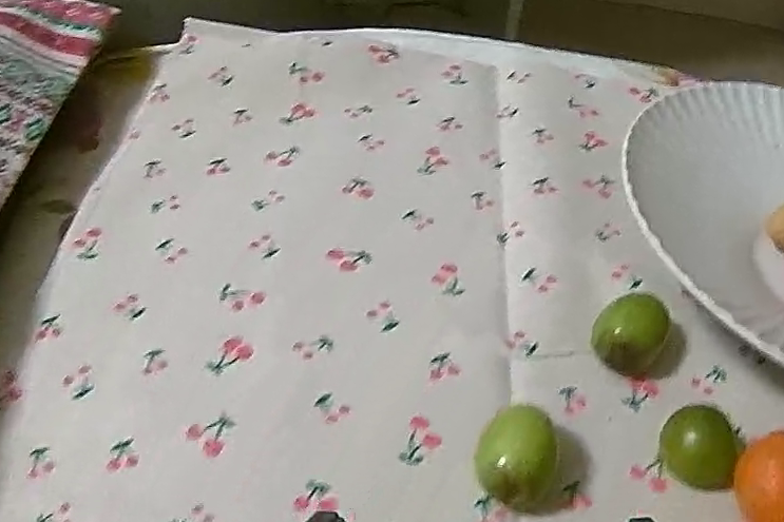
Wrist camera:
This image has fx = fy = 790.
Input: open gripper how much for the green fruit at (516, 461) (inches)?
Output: 1.0 inches
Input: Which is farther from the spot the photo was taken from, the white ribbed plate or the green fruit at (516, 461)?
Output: the white ribbed plate
